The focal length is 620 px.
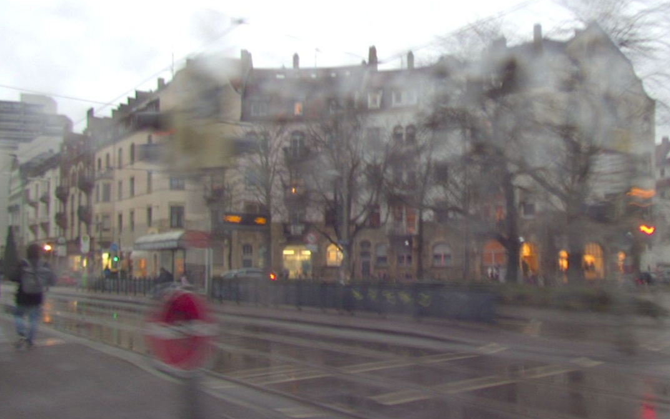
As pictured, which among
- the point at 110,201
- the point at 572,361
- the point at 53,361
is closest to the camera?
the point at 572,361

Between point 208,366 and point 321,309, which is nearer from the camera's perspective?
point 321,309

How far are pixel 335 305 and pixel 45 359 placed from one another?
354 inches

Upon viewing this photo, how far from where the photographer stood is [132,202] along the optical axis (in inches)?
2635

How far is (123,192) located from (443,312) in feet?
194

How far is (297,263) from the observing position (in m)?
58.8

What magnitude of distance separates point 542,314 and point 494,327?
30.7 ft

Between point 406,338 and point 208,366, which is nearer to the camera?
point 406,338

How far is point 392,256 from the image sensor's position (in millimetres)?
55767

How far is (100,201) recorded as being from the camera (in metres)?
71.4

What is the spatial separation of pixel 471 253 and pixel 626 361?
4222cm

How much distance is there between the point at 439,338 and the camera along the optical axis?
1298 cm

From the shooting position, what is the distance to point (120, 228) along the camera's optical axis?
69.8 m

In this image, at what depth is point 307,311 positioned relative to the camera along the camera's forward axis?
64.7ft

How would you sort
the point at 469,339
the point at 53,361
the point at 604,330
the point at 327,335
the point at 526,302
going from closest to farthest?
1. the point at 53,361
2. the point at 469,339
3. the point at 327,335
4. the point at 604,330
5. the point at 526,302

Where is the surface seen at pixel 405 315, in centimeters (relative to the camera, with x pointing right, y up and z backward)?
(187, -267, -1599)

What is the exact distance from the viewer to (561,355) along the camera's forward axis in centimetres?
1035

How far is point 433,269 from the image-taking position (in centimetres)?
5374

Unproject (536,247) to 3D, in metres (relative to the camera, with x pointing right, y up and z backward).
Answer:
(15.74, -2.84, -47.18)

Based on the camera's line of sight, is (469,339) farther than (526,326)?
No

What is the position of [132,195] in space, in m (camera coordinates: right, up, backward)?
(-20.63, 1.24, -67.03)

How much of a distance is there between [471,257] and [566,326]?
108 feet

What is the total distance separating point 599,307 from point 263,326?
11.2 meters
